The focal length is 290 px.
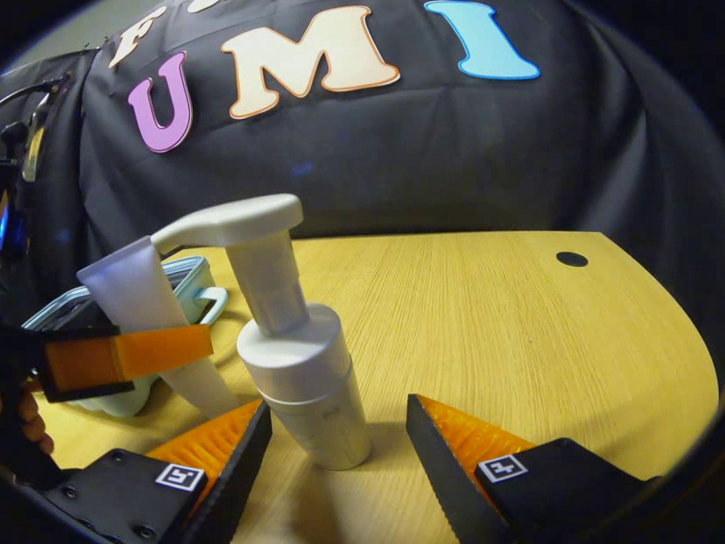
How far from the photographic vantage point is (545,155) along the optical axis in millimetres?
422

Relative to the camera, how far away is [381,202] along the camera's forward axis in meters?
0.560

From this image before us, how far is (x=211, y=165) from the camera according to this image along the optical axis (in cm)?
58.4

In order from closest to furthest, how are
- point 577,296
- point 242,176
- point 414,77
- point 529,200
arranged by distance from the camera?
point 577,296
point 414,77
point 529,200
point 242,176

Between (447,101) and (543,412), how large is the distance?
1.809 feet

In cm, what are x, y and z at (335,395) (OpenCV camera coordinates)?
(-1.0, 5.9, 10.9)

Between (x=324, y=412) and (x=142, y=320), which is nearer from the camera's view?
(x=324, y=412)

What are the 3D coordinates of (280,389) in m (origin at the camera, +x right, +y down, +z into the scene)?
(-0.032, 0.052, 0.098)

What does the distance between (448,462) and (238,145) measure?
702mm

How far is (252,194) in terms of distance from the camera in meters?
0.610

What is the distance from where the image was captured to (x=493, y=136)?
1.429 feet

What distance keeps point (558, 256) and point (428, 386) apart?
1.133 feet

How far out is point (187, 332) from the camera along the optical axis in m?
0.160

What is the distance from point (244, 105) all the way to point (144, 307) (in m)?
0.592

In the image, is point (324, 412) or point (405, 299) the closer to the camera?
point (324, 412)

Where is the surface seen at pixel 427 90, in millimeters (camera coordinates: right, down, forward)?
(133, -391, 420)

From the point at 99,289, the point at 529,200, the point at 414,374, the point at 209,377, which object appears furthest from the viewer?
the point at 529,200

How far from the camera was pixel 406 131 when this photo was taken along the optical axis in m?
0.473

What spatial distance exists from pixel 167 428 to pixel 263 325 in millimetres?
217

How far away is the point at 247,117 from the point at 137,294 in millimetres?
569

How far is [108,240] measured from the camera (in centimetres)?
77.4

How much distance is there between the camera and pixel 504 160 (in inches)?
17.83
